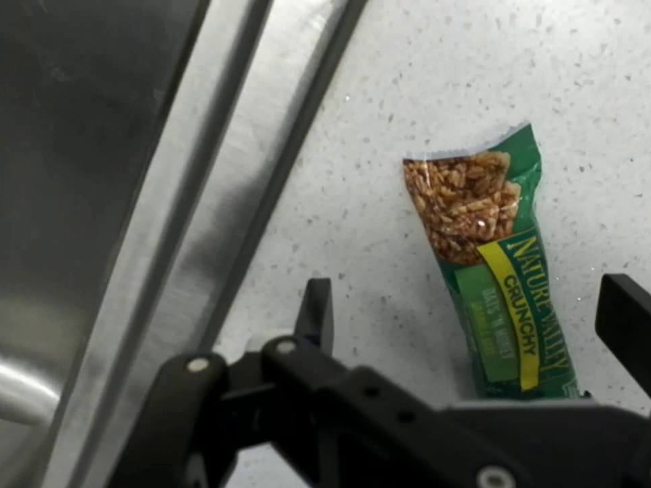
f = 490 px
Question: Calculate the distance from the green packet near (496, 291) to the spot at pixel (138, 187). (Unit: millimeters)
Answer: 149 mm

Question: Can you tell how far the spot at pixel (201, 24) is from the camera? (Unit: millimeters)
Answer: 187 mm

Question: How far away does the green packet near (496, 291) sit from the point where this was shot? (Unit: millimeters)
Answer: 183 mm

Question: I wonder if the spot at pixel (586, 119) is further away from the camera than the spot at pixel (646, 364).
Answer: yep

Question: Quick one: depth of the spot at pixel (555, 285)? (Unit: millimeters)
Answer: 207 mm

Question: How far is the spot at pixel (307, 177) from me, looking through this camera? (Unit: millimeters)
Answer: 199 mm

